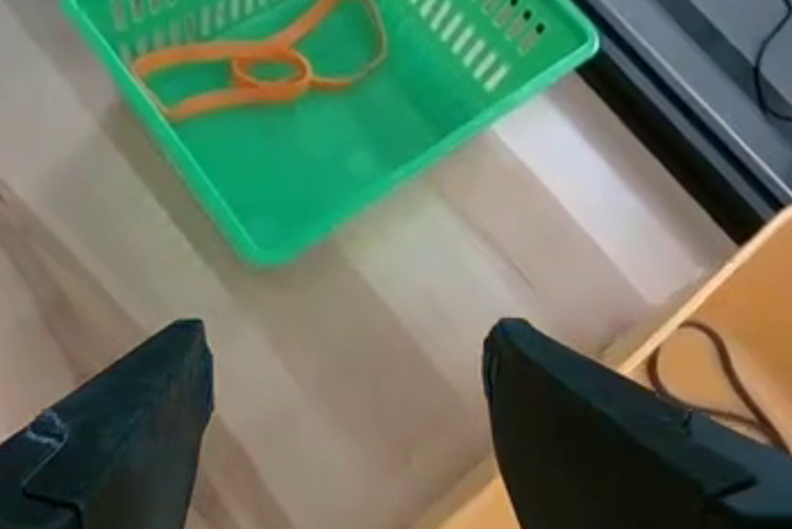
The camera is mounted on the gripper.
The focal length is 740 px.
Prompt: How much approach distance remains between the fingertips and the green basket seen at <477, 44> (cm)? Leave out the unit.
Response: 20.8

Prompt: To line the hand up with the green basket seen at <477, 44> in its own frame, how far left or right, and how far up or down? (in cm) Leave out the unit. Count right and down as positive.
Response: +6.5, -2.1

